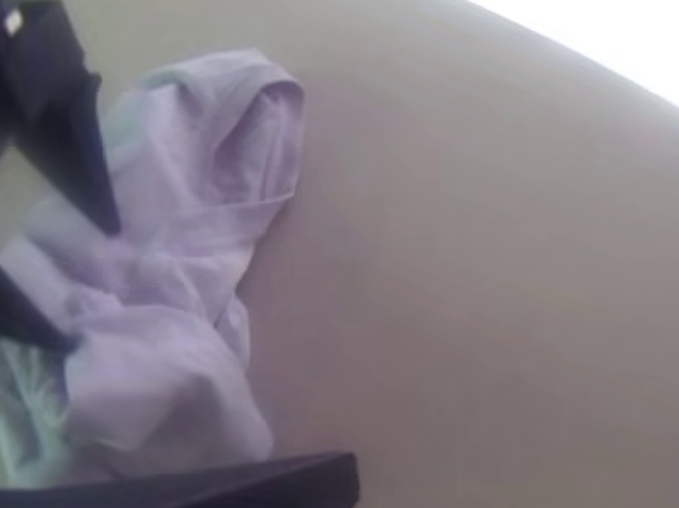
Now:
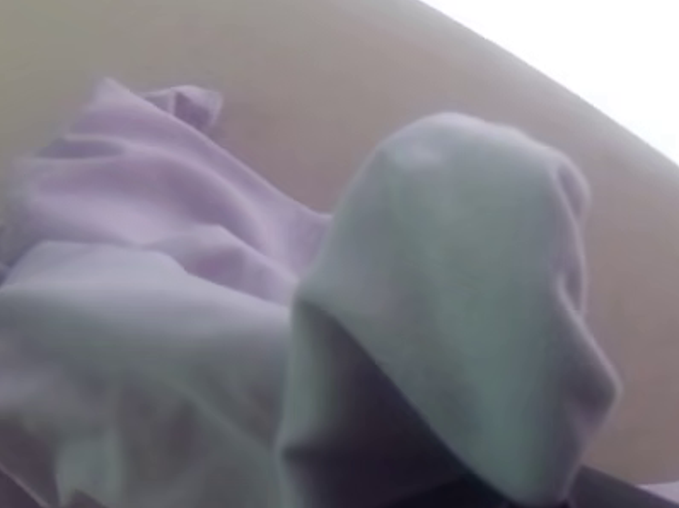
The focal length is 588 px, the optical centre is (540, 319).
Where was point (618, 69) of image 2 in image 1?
[665, 60]
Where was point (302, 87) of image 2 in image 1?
[400, 100]
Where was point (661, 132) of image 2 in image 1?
out of view
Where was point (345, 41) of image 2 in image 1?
[429, 56]
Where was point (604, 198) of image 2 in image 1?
[672, 178]
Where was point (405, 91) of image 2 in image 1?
[490, 97]
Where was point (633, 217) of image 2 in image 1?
out of view
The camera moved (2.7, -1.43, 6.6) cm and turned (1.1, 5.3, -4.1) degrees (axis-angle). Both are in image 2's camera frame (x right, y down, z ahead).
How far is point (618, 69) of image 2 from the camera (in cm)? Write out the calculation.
Match in image 1: (665, 60)
Lens distortion: too large to triangulate
Depth ≈ 64.9 cm
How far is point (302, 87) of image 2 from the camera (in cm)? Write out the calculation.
Match in image 1: (400, 100)
Lens distortion: too large to triangulate
Depth ≈ 36.8 cm
